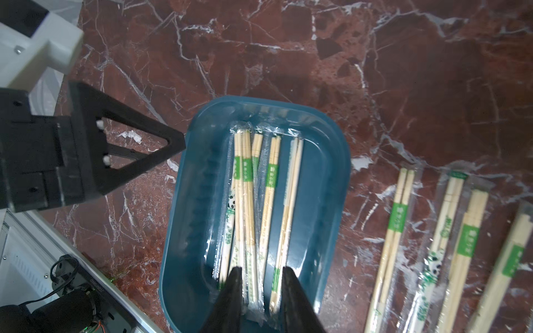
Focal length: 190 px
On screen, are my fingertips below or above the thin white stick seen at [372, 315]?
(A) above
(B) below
(A)
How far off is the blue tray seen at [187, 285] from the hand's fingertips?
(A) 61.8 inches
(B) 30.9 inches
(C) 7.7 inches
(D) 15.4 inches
(C)
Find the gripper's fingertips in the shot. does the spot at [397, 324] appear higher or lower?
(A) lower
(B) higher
(A)
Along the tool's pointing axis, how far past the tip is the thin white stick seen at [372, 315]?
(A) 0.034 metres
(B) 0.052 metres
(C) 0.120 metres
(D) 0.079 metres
(B)
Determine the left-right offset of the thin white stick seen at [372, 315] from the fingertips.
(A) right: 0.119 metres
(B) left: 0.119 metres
(A)
